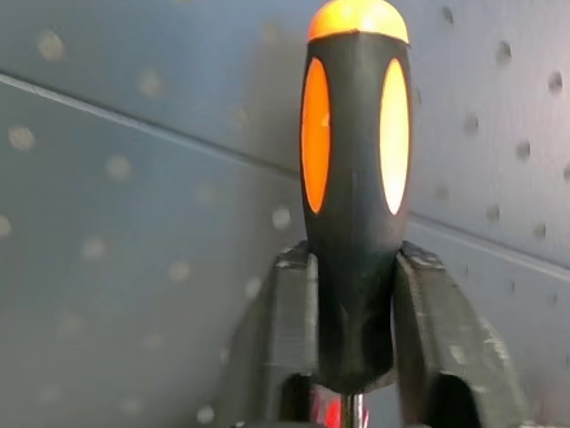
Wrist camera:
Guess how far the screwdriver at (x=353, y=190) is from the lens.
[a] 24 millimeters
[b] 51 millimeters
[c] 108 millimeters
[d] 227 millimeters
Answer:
c
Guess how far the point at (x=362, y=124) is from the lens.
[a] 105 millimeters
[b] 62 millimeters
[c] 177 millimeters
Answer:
a
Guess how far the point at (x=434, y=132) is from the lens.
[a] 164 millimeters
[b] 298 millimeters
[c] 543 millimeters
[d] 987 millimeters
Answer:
a
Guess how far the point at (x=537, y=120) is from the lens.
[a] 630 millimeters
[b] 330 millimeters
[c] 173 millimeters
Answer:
c
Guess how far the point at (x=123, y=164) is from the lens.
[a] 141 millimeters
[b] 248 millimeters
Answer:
a
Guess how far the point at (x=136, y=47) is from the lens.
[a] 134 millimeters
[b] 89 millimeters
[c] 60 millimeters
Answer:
a
